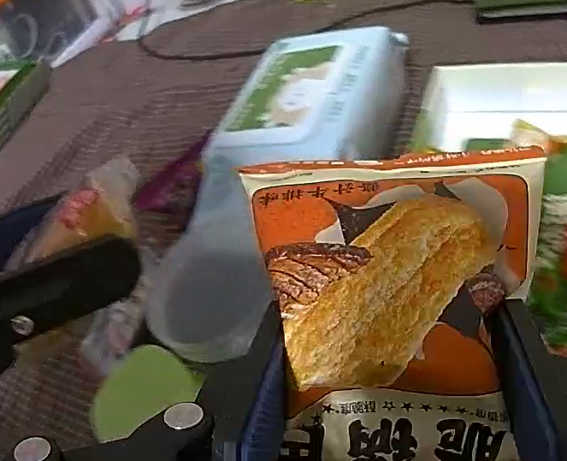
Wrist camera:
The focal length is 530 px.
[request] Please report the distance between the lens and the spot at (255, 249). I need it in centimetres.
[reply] 21.9 cm.
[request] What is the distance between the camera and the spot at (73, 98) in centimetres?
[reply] 55.8 cm.
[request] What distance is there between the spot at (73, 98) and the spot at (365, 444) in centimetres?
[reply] 55.6 cm.
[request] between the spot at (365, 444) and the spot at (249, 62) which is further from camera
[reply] The spot at (249, 62).
